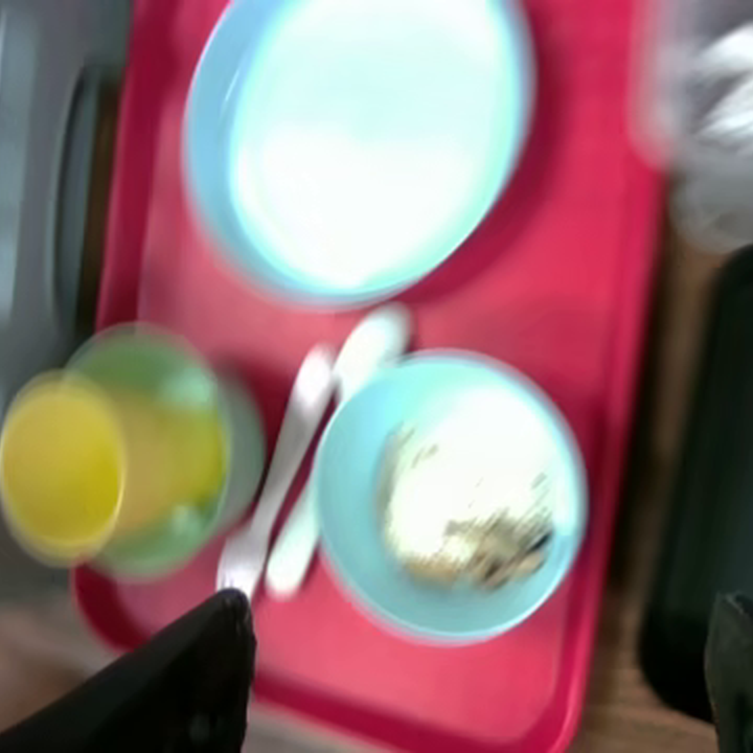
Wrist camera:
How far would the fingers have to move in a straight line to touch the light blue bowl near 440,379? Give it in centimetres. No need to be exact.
roughly 20 cm
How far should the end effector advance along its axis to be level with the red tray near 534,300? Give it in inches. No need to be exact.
roughly 9 in
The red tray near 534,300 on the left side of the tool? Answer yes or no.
no
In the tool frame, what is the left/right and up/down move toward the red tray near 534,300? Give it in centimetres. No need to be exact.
right: 2 cm, down: 3 cm
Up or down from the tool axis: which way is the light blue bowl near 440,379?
down
